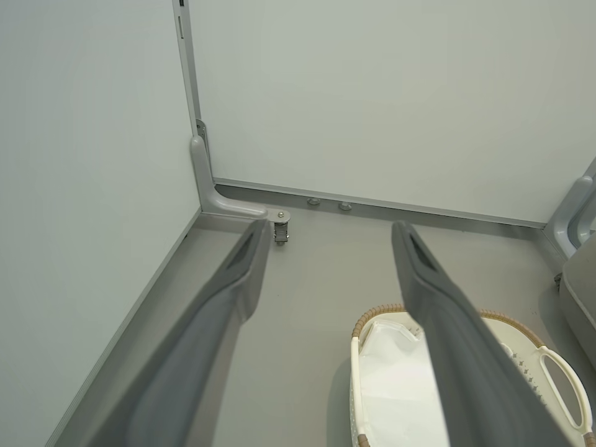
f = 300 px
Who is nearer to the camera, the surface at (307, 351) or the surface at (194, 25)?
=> surface at (307, 351)
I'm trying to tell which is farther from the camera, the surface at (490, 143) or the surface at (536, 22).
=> surface at (490, 143)
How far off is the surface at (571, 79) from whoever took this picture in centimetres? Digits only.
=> 58.7
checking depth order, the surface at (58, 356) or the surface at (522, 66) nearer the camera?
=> surface at (58, 356)
